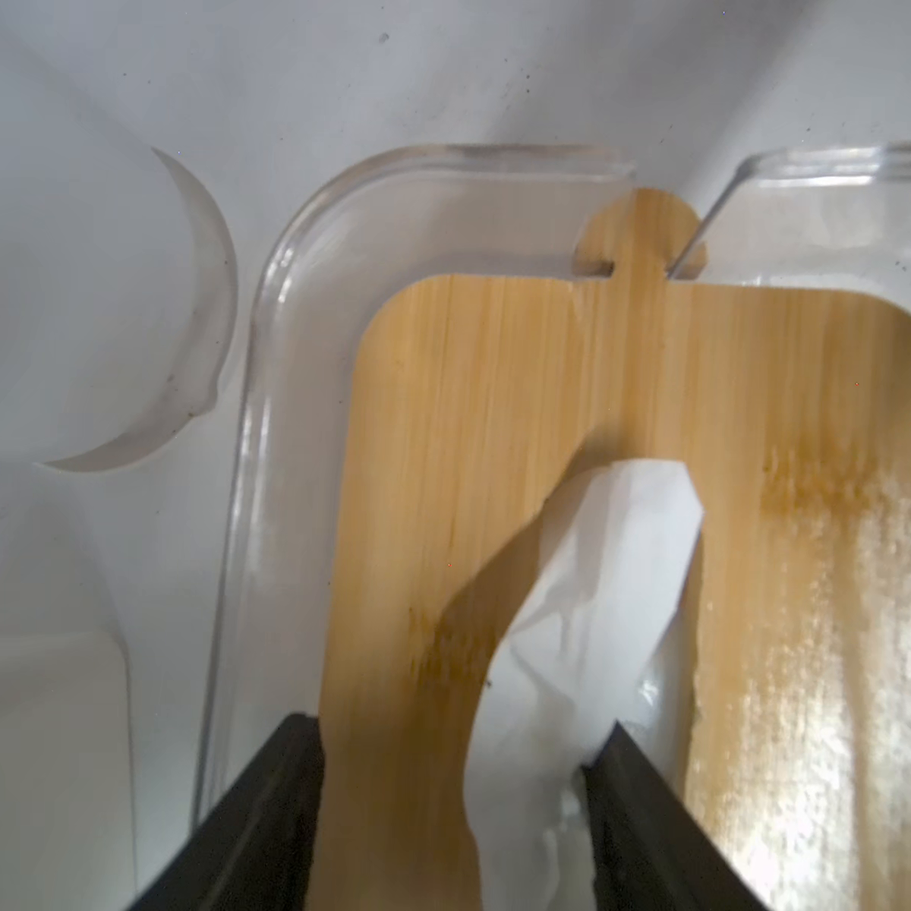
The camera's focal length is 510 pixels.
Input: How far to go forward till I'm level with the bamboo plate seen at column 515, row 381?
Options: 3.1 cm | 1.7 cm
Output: 3.1 cm
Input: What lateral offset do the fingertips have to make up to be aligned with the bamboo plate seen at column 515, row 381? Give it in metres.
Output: Right by 0.013 m
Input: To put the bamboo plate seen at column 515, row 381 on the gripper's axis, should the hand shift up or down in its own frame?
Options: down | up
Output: up
